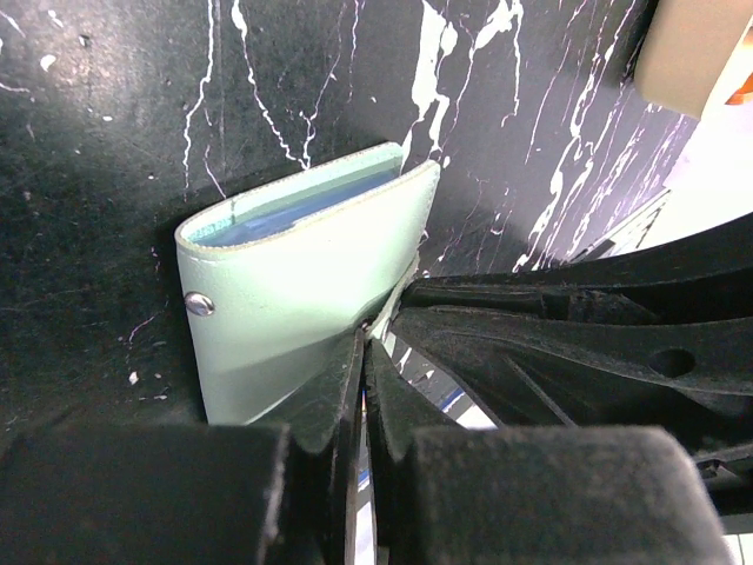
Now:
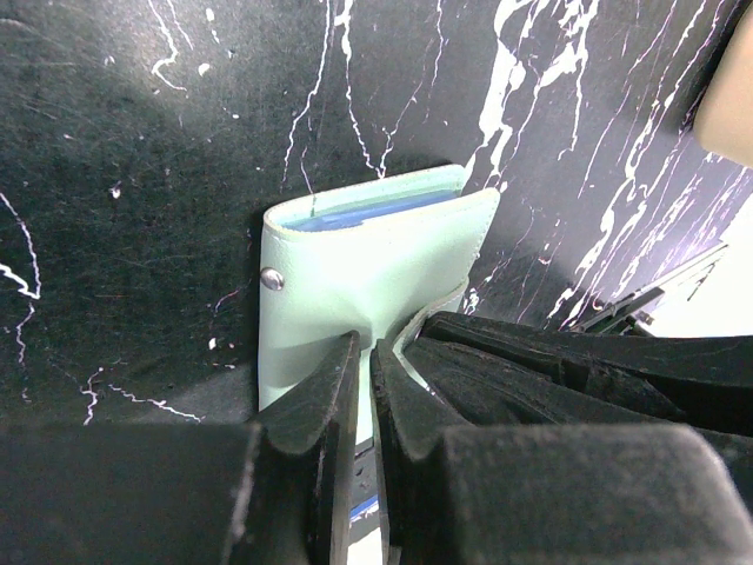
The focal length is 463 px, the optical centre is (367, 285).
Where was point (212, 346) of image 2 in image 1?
[134, 381]
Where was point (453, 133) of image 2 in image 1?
[384, 110]
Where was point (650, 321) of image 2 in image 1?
hidden
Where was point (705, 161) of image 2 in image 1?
[646, 112]
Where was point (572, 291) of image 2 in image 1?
[527, 256]
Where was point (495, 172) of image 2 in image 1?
[436, 147]
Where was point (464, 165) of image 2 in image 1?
[400, 143]
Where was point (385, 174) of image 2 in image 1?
[311, 164]
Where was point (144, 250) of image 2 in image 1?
[17, 291]
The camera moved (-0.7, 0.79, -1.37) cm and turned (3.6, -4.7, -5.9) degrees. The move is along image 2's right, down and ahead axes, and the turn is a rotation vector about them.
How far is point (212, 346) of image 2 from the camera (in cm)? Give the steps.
Match in image 1: (134, 381)
Lens distortion: small
Corrected for the turn = (134, 381) rotated by (-3.6, 4.7, 5.9) degrees = (167, 385)
Parallax in x = 167 − 212 = -45 px
Pixels from centre = 167 − 367 = -200 px
Depth = (focal length × move right − pixels from centre × move ahead) ÷ parallax = (463 × (-0.7) − (-200) × (-1.37)) ÷ (-45) = (-324.1 − 274) ÷ (-45) = -598.1 ÷ (-45) = 13.3 cm
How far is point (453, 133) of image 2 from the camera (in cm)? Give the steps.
Match in image 1: (384, 110)
Lens distortion: small
Corrected for the turn = (384, 110) rotated by (-3.6, 4.7, 5.9) degrees = (438, 146)
Parallax in x = 438 − 453 = -15 px
Pixels from centre = 438 − 367 = 71 px
Depth = (focal length × move right − pixels from centre × move ahead) ÷ parallax = (463 × (-0.7) − 71 × (-1.37)) ÷ (-15) = (-324.1 − (-97.27)) ÷ (-15) = -226.83 ÷ (-15) = 15.1 cm
